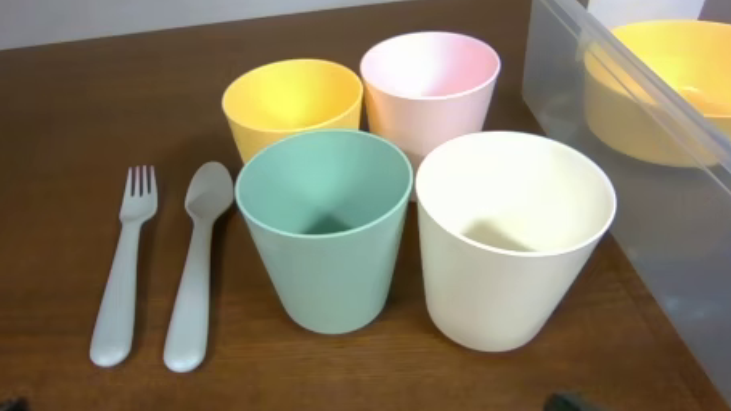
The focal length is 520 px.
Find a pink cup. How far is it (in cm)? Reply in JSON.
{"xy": [429, 71], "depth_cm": 32.1}
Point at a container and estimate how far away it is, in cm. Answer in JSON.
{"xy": [707, 230], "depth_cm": 21.2}
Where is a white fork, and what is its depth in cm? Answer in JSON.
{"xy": [111, 333], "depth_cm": 28.4}
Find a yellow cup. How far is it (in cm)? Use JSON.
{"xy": [298, 95], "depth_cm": 31.9}
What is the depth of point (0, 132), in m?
0.468
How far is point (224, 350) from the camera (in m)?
0.275
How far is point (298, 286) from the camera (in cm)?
24.0
